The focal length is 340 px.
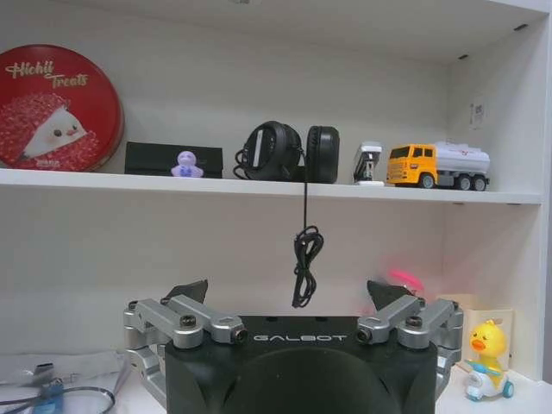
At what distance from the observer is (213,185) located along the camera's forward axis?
0.456 m

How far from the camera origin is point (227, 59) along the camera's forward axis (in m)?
0.693

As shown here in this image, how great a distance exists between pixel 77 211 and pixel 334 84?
59.3 cm

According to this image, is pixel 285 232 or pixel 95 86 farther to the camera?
pixel 285 232

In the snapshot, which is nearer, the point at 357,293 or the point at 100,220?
the point at 100,220

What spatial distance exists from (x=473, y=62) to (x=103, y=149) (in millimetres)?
806

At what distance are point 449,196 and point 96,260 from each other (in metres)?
0.649

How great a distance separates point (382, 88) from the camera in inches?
30.92

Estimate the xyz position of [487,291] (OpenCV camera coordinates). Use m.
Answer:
(0.460, 0.176, 0.714)

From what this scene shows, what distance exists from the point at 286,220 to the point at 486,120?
0.485 meters

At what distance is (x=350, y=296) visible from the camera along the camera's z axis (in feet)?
2.562

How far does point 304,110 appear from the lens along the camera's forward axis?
0.739 metres

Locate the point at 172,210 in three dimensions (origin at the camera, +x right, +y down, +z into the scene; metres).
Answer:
(-0.200, 0.003, 0.675)

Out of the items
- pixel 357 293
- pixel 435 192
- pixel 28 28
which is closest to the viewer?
pixel 435 192

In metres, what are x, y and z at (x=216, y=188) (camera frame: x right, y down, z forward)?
(-0.076, -0.029, 0.458)

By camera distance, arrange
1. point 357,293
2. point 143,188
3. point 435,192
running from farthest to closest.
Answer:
1. point 357,293
2. point 435,192
3. point 143,188

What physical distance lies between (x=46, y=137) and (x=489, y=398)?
85.4cm

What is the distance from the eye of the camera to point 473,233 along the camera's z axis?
0.751m

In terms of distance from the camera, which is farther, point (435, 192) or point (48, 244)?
point (48, 244)

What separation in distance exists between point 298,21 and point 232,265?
1.655ft

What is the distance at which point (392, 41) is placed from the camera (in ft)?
2.364

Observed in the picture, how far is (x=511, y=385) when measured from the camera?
56.4 centimetres

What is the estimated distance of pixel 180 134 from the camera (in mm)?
676
